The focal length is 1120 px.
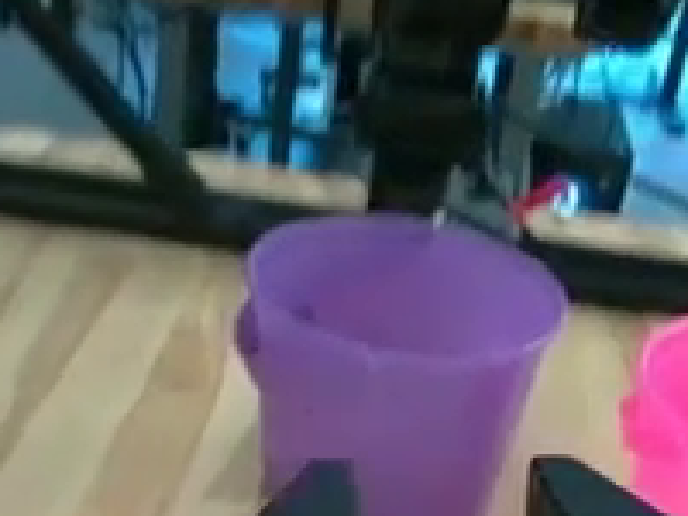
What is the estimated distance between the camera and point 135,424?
61.5 cm

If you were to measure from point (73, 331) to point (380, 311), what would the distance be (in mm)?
230

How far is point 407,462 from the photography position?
46.0 centimetres

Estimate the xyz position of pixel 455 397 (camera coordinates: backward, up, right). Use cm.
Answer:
(-44.7, -5.6, 4.5)

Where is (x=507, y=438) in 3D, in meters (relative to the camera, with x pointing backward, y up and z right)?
(-0.484, -0.079, 0.071)

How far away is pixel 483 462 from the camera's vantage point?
1.564ft

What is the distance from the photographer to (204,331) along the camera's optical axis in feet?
2.398

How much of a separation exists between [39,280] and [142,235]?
9.8cm

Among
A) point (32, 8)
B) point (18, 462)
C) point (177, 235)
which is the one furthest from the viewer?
point (177, 235)

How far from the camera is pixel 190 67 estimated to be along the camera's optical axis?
1865mm

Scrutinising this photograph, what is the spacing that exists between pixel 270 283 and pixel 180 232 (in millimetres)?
322

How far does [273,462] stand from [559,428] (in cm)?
24.8

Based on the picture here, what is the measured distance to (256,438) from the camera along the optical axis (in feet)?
2.043

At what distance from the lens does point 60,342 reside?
0.690 m

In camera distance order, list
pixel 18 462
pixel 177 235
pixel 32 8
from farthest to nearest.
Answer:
pixel 177 235, pixel 32 8, pixel 18 462

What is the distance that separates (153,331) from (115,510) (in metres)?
0.193

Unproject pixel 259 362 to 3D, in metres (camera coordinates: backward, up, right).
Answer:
(-0.480, -0.045, -0.036)

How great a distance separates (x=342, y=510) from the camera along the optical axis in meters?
0.091

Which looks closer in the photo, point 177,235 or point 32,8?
point 32,8

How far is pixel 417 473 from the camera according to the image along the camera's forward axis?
0.464 m

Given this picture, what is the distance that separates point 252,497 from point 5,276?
0.285 meters

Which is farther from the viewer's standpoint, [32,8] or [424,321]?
[32,8]
